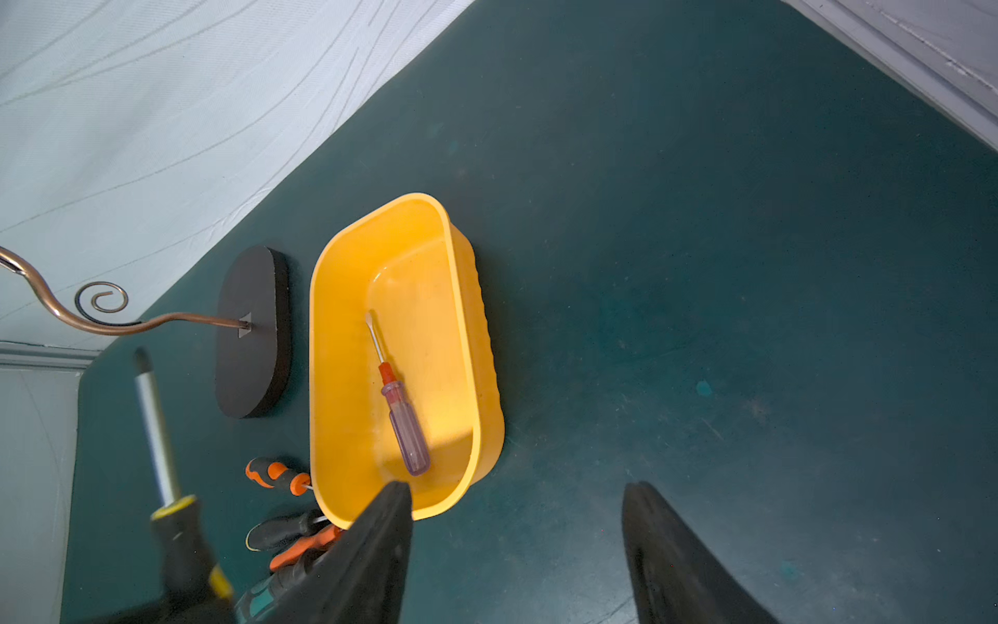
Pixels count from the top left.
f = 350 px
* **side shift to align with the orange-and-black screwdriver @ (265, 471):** 26.1 cm left
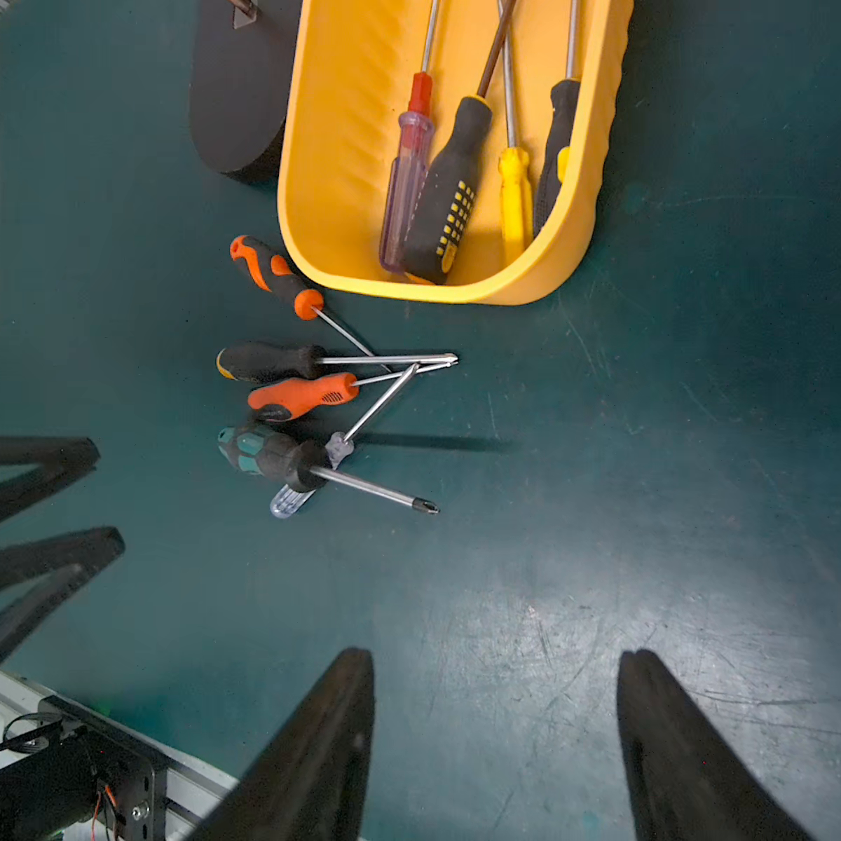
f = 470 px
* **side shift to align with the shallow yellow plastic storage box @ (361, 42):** 6.7 cm left
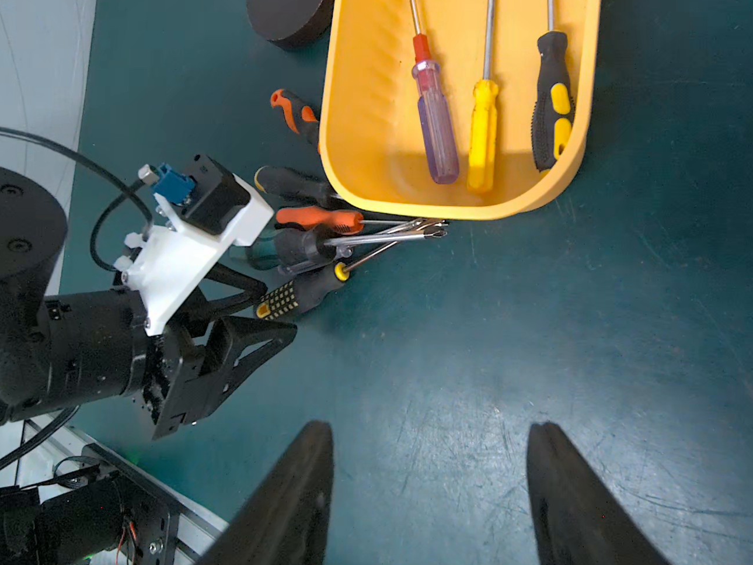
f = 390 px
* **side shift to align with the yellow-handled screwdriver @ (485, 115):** 4.5 cm right
